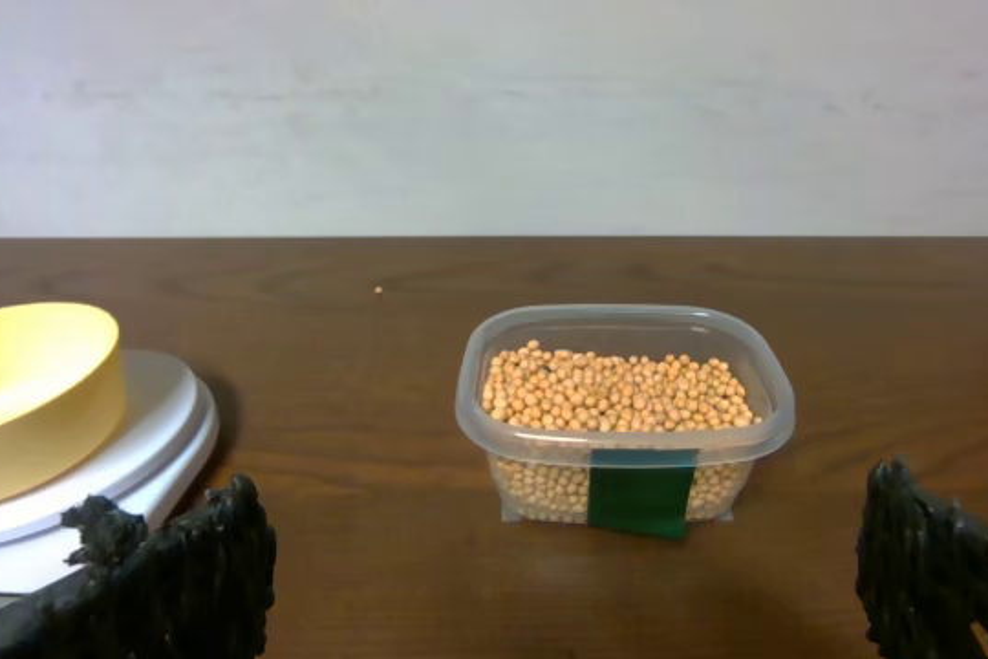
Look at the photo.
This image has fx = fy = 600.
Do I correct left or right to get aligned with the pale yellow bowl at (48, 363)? left
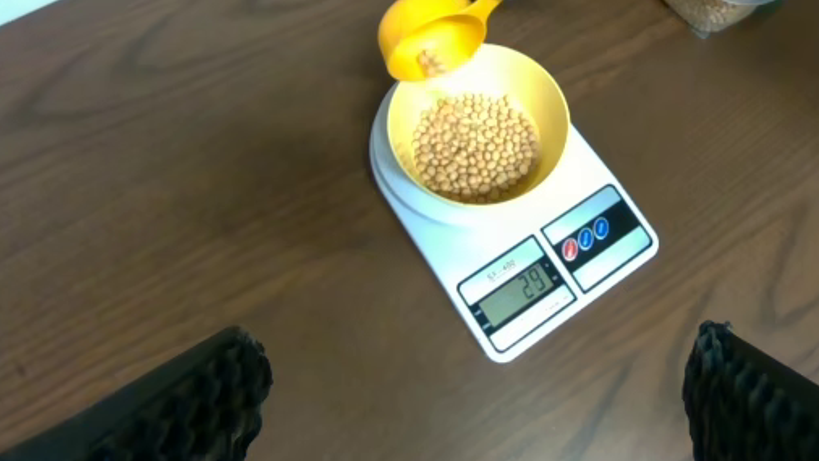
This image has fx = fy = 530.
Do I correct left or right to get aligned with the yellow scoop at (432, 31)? left
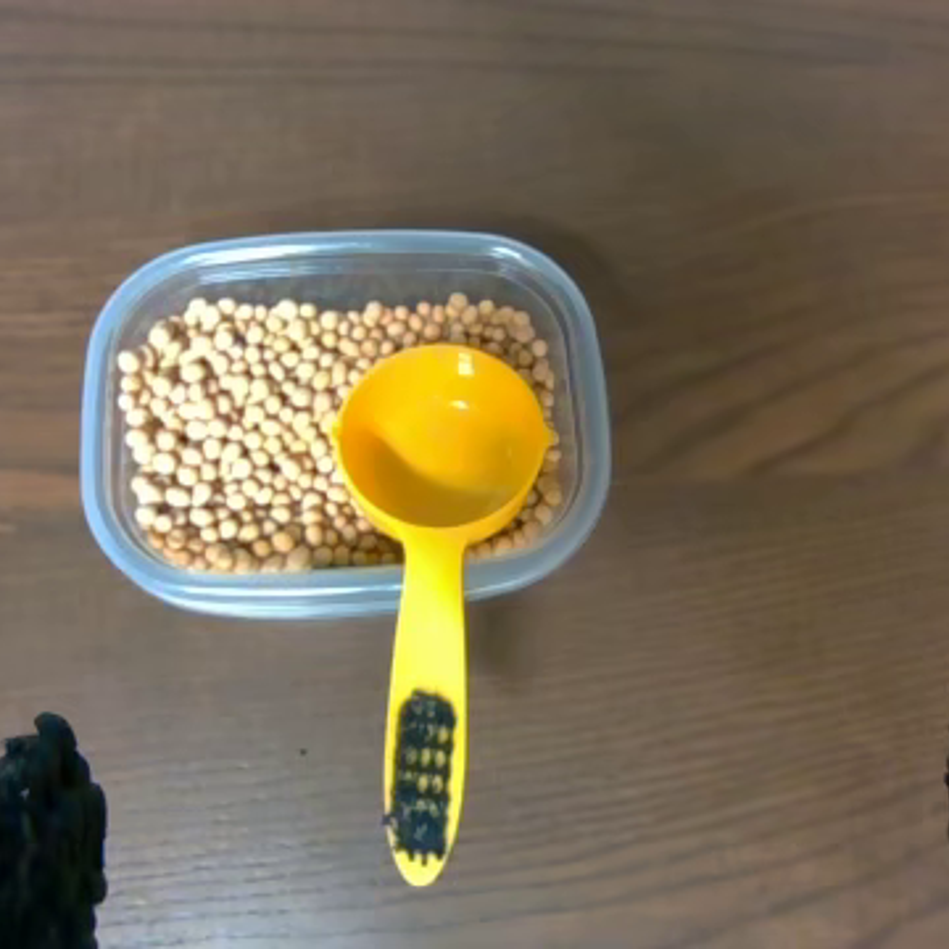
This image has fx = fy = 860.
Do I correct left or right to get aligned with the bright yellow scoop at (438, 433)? left
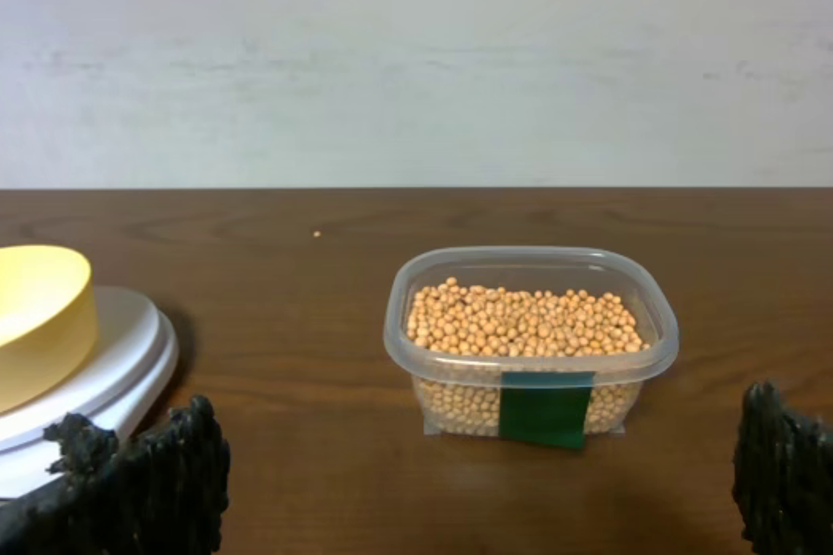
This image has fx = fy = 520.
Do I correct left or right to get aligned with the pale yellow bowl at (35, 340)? left
